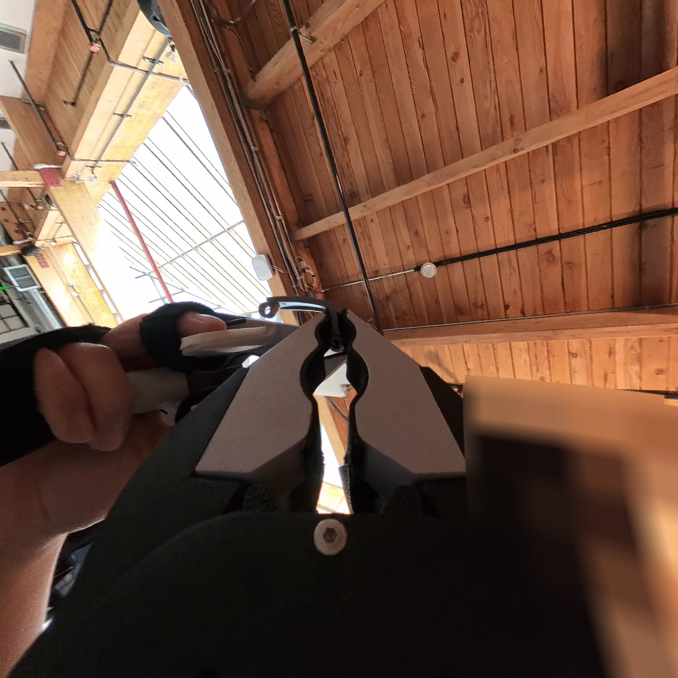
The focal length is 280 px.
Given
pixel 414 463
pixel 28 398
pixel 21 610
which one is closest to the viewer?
pixel 414 463

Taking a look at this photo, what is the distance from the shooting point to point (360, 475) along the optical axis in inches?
2.95

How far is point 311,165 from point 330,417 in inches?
105.85

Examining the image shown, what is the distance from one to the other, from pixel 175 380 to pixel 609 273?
2.627m

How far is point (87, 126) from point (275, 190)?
356.6 cm

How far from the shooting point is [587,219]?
185.6cm

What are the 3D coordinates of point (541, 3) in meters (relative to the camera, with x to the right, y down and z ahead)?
(1.141, -1.885, 1.600)

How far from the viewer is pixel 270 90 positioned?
2524 mm

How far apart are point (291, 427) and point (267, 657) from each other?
1.63 inches

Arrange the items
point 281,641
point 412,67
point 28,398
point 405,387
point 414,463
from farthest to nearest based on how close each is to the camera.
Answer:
point 412,67, point 28,398, point 405,387, point 414,463, point 281,641

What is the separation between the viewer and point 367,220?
2.701 meters

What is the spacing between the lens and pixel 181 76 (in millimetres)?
3721

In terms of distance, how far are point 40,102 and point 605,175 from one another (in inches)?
320.66

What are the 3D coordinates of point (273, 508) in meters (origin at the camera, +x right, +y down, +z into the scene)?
(-0.013, 0.034, 0.058)

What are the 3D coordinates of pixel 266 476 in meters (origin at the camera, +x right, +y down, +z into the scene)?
(-0.017, 0.031, 0.065)

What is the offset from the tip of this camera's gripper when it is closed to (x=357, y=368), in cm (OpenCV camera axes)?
(0.7, 2.5, -5.2)

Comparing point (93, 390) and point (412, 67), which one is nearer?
point (93, 390)

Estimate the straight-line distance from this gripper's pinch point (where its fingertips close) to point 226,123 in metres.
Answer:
3.150

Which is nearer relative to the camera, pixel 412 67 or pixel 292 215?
pixel 412 67

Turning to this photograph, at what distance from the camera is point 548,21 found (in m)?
1.610

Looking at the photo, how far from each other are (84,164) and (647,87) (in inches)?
279.65

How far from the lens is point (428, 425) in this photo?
0.246 feet

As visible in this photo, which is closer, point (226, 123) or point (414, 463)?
point (414, 463)

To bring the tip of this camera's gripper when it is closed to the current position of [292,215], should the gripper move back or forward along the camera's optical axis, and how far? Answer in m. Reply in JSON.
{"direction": "forward", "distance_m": 2.871}

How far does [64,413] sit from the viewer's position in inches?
4.40

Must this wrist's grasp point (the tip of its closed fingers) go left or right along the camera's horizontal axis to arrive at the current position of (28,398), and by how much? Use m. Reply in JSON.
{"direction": "left", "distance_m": 0.118}

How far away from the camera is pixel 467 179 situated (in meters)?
2.124
